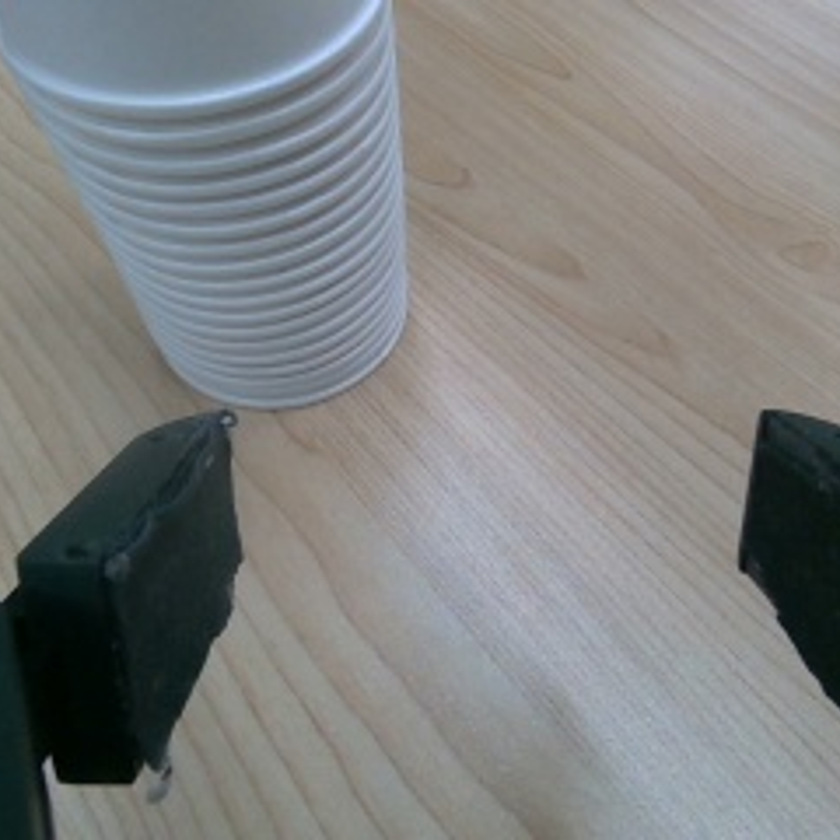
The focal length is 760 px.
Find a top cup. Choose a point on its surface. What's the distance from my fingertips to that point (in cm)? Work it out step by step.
Where the fingertips would meet: at (489, 463), depth ≈ 11.2 cm
Top cup: at (127, 57), depth ≈ 11.7 cm
Forward = object depth - fingertip depth = 11.7 - 11.2 = 0.5 cm
Right of the fingertips ≈ -5.5 cm
Down from the fingertips ≈ -6.2 cm
Distance = sqrt(forward^2 + right^2 + down^2) = sqrt(0.5^2 + (-5.5)^2 + (-6.2)^2) = 8.3 cm
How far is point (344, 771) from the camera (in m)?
0.159
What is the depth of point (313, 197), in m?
0.148
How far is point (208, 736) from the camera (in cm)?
16.3
